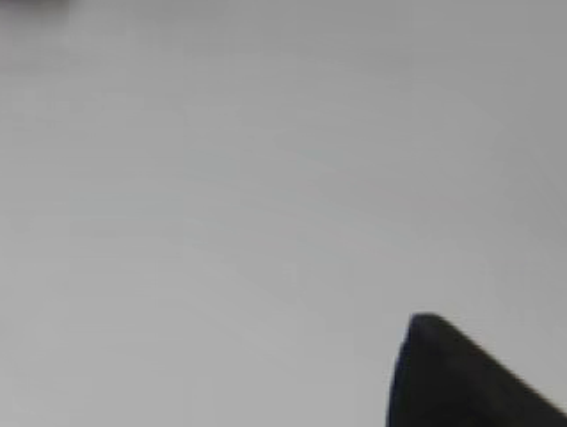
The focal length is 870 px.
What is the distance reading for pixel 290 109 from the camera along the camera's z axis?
429 mm

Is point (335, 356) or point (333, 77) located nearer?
point (335, 356)

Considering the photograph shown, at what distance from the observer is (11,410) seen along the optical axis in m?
0.318

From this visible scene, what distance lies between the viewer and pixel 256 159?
0.407 metres

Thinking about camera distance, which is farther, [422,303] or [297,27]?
[297,27]

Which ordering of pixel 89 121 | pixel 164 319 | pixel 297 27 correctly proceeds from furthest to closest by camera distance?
pixel 297 27 → pixel 89 121 → pixel 164 319

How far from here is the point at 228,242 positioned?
37.8 cm

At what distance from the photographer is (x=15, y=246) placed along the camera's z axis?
35.8cm

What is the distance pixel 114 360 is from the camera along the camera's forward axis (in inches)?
13.26

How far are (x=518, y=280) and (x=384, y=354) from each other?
0.243ft

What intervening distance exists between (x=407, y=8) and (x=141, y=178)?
0.620ft

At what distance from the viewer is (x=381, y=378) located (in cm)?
35.3

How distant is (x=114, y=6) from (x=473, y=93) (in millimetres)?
190

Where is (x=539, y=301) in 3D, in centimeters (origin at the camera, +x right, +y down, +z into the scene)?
(10.8, 3.7, 38.7)

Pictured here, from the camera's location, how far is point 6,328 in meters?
0.336

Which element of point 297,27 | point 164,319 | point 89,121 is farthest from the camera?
point 297,27

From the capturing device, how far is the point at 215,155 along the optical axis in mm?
404

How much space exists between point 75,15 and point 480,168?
0.709 feet

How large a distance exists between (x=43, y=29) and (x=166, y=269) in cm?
15.4

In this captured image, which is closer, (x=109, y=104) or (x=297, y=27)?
(x=109, y=104)

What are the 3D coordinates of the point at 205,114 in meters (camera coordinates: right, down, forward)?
(-0.038, -0.048, 0.418)

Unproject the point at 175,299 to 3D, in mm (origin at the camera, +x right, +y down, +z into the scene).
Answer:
(-45, 36, 357)
